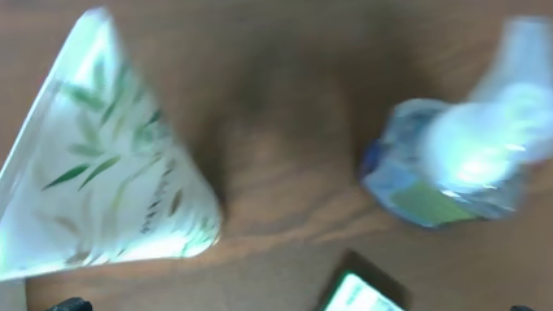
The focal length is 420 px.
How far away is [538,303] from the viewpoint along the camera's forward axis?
29.1cm

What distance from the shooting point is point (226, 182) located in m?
0.32

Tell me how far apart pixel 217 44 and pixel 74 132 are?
0.786 ft

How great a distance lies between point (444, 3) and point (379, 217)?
0.629ft

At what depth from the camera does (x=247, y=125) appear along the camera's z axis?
329mm

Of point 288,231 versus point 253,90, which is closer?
point 288,231

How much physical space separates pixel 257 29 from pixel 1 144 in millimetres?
216

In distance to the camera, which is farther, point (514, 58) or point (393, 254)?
point (393, 254)

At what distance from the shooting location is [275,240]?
12.03 inches

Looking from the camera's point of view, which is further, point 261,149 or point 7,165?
point 261,149

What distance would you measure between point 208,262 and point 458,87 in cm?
23.8

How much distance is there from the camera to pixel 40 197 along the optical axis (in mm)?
117

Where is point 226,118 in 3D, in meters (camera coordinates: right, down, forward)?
(-0.038, -0.028, 0.331)

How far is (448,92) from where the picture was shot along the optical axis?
335mm

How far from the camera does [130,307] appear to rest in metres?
0.29

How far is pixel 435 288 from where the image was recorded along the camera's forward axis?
29.5 cm

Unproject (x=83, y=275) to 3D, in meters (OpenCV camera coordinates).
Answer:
(-0.137, 0.086, 0.300)

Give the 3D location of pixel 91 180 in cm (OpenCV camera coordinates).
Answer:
(-5.8, 0.8, 13.4)

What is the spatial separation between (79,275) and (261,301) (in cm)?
13.1

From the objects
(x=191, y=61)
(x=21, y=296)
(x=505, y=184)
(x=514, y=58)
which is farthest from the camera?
(x=191, y=61)

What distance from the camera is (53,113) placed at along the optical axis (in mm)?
114

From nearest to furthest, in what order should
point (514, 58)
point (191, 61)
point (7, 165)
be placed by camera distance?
1. point (7, 165)
2. point (514, 58)
3. point (191, 61)

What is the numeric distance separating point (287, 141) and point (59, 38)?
202 mm
